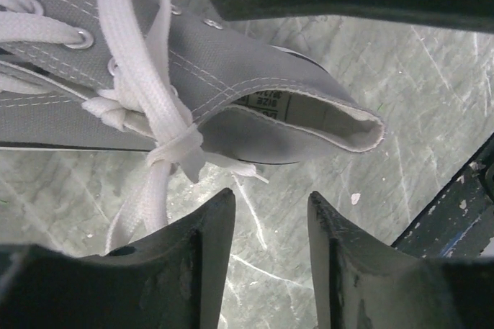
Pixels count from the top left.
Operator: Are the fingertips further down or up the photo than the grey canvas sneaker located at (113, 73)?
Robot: Down.
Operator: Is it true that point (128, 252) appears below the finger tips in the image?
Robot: Yes.
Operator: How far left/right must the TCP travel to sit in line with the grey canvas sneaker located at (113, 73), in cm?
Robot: 5.1 cm to the left.
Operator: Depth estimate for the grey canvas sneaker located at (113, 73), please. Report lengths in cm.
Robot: 10.4 cm.
